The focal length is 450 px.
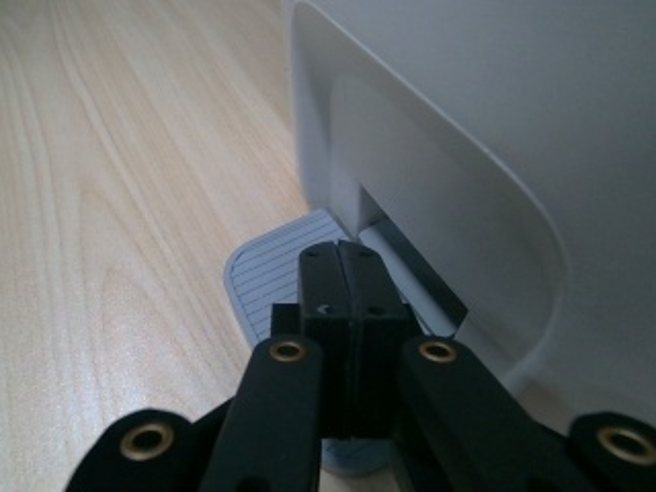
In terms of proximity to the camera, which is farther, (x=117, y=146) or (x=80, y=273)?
(x=117, y=146)

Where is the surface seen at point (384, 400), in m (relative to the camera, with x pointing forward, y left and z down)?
(0.074, -0.009, 0.025)

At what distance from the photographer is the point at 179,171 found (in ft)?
0.52

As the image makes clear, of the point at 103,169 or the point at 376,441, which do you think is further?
the point at 103,169

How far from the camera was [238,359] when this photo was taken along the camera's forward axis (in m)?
0.12

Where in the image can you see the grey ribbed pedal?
(277, 271)

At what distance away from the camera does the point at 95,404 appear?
108 mm

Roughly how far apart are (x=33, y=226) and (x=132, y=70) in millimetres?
94

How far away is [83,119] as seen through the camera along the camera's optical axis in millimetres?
176

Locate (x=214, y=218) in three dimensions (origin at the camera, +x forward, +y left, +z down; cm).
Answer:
(14.6, 3.8, -0.9)

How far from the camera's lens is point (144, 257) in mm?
135

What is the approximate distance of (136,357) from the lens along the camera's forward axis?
0.380 ft

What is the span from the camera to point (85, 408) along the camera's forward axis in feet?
0.35

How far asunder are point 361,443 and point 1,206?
14.5cm

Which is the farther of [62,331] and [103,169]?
[103,169]

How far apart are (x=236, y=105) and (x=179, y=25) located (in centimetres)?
7.9

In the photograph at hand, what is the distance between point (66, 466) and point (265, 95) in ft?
0.49

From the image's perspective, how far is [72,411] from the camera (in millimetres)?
107
